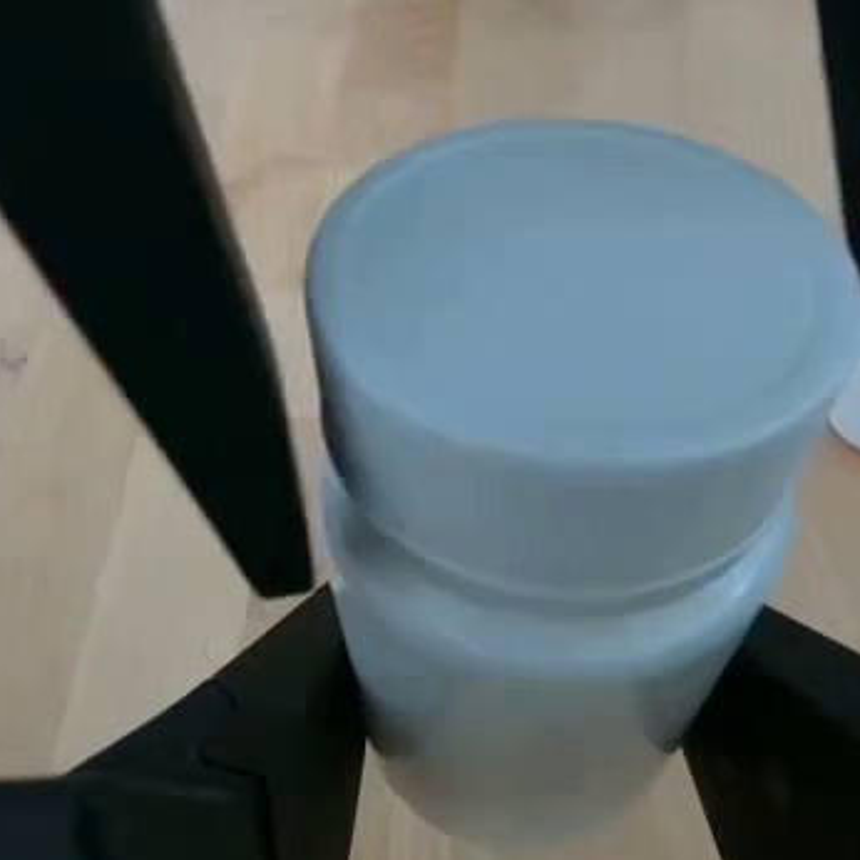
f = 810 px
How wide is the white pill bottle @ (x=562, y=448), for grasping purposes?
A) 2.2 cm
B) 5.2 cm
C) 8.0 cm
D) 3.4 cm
D
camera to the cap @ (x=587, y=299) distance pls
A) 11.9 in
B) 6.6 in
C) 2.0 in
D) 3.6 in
C
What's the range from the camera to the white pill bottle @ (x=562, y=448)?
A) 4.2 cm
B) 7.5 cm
A
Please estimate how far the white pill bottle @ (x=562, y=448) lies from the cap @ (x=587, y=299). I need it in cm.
1.2 cm
